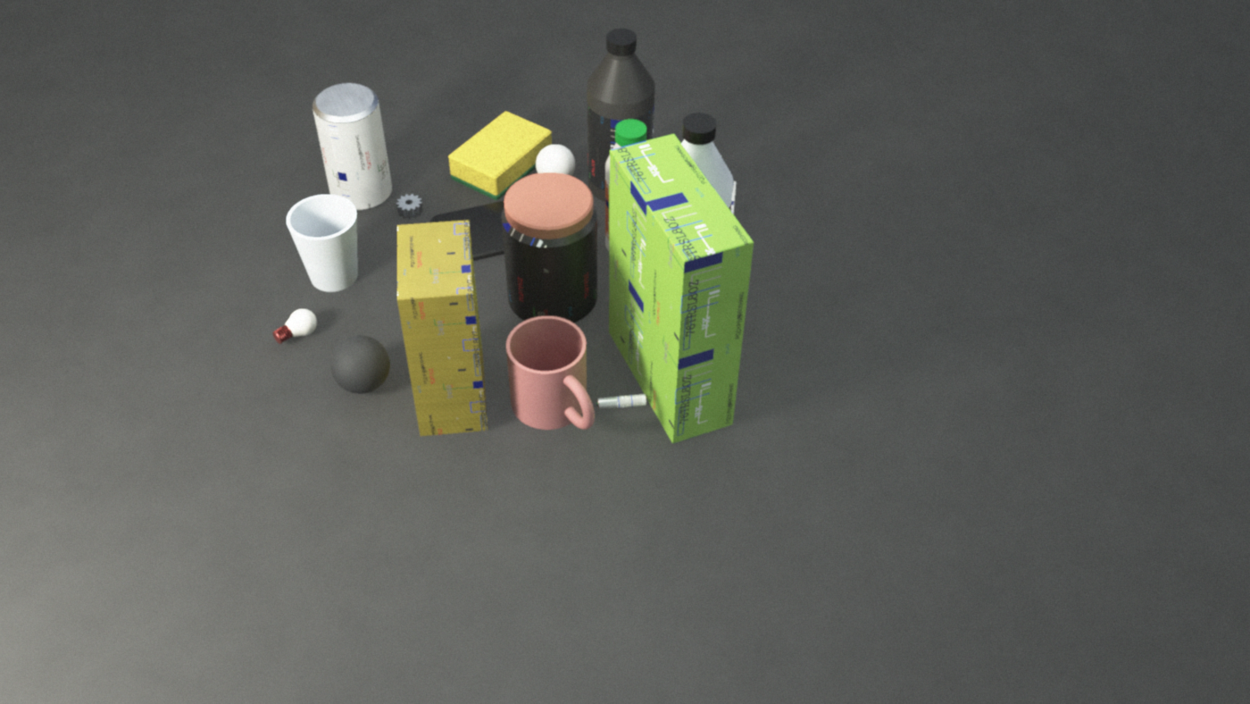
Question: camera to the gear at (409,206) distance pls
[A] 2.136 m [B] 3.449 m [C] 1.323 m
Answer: C

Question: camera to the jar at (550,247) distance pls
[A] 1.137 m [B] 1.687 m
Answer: A

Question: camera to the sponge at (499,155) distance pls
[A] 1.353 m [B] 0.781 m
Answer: A

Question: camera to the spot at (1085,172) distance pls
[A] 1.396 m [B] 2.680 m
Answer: A

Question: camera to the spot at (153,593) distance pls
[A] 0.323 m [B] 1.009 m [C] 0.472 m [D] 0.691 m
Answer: B

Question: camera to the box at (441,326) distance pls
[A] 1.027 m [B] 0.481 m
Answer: A

